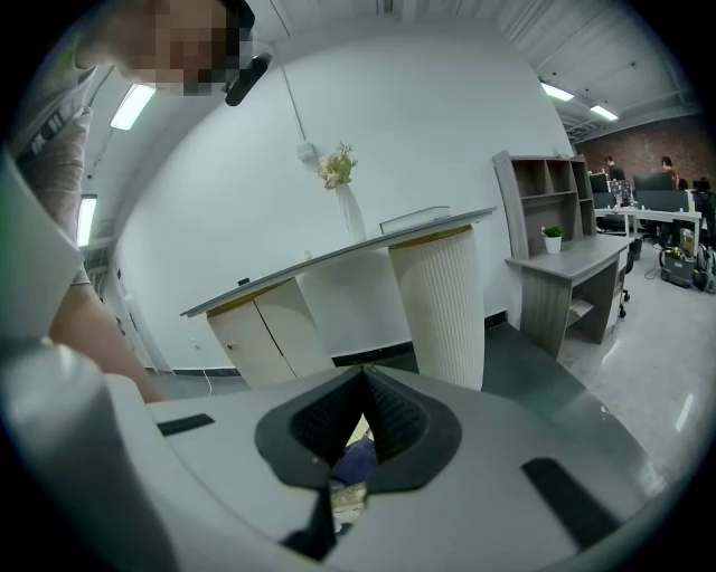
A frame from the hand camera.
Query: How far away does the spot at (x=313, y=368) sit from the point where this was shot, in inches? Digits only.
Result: 25.7
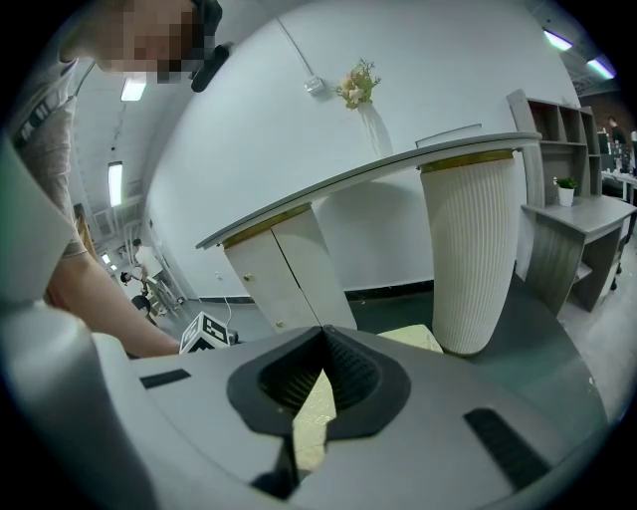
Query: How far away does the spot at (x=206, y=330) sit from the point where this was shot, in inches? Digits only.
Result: 7.6
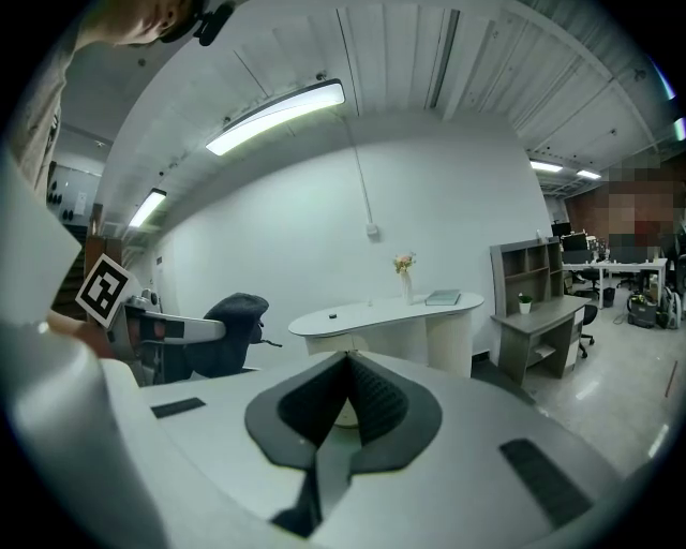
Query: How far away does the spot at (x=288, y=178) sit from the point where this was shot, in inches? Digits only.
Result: 56.7
